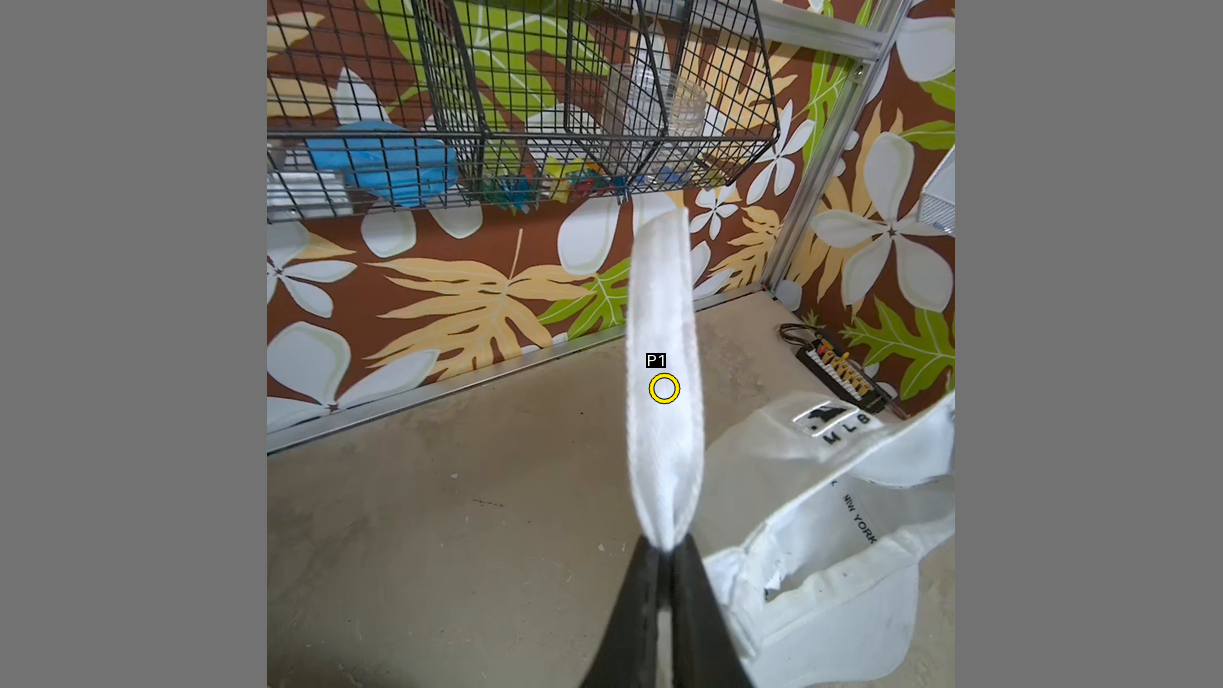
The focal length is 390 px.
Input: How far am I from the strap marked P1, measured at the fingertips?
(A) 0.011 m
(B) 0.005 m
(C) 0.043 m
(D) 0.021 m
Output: C
